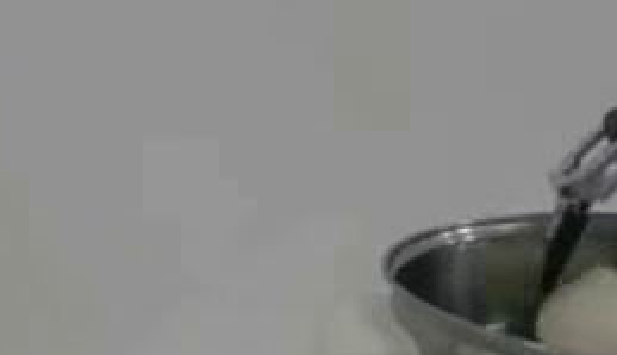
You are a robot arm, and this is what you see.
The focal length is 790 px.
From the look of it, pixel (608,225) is 542mm from the camera.
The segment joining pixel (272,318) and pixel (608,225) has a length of 328mm.
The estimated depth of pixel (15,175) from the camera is 703mm.
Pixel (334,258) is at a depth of 750mm.
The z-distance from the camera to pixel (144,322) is 743mm.
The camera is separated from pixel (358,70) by 720mm.
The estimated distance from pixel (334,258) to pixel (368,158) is 99mm.
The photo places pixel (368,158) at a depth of 736mm.
